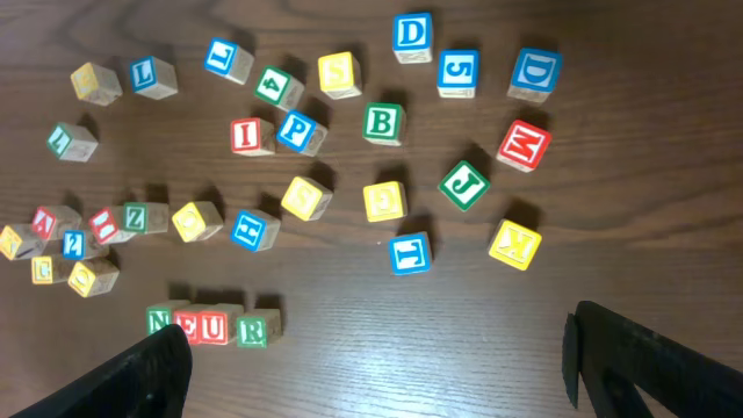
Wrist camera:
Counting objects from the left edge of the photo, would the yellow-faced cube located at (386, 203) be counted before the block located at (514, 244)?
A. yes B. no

A

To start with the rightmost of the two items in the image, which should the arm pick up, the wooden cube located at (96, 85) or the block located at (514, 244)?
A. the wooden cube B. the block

B

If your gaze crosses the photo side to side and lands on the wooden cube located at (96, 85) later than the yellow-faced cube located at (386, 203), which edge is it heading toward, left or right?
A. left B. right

A

